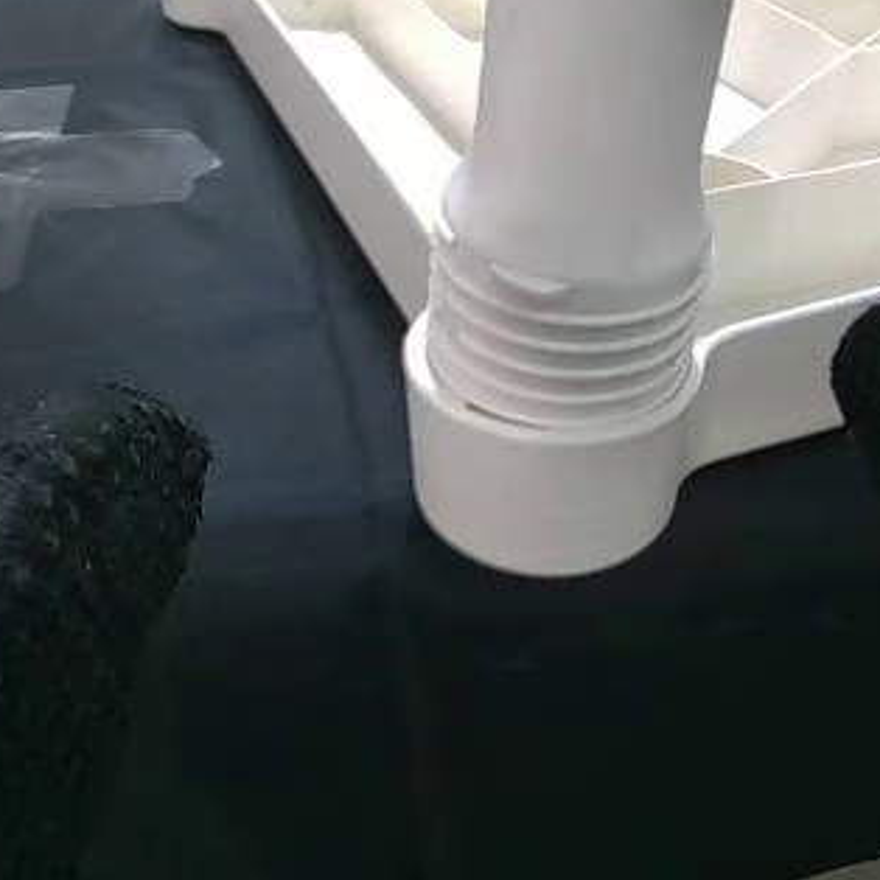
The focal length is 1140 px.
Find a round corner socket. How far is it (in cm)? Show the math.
Position in the image: (536, 503)
Endpoints: (411, 433), (678, 483)
Size in the image = sqrt((678 - 411)^2 + (483 - 433)^2) = 272 px
True size ≈ 5.6 cm
Depth = focal length * true size / size in the image = 1140 * 5.6 / 272 = 23.5 cm
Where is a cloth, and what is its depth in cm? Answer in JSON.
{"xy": [404, 749], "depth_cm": 24.8}
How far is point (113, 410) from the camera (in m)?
0.090
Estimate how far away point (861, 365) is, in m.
0.101
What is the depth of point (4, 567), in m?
0.068
